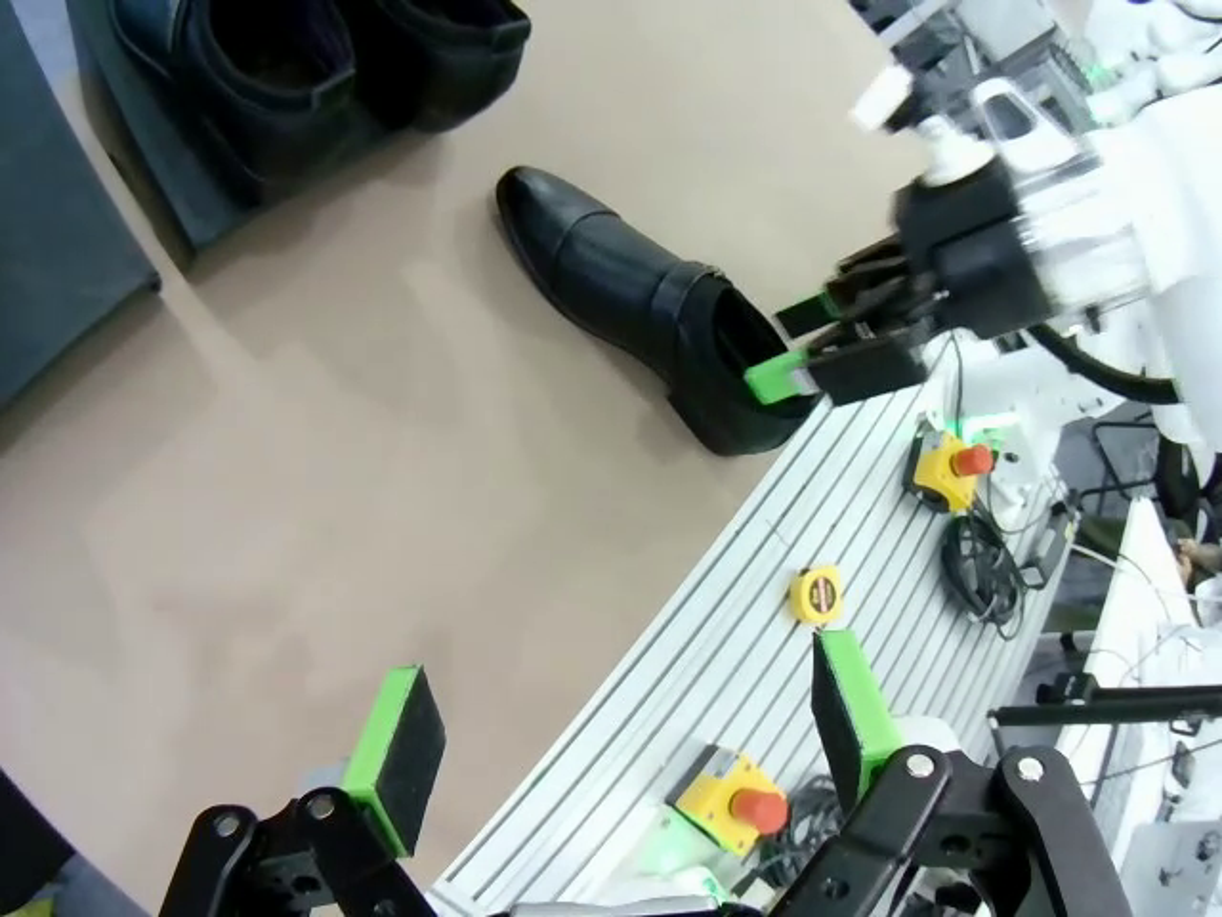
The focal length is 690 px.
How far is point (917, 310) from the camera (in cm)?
31.7
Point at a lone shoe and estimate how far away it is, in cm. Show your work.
Pixel: (640, 308)
Endpoints: (507, 171), (793, 433)
Span in pixels = √((793 - 507)² + (433 - 171)²) = 388 px
True span ≈ 27.2 cm
Depth = focal length × true span / span in pixels = 690 × 27.2 / 388 = 48.4 cm
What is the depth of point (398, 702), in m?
0.122
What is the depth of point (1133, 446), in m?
2.612
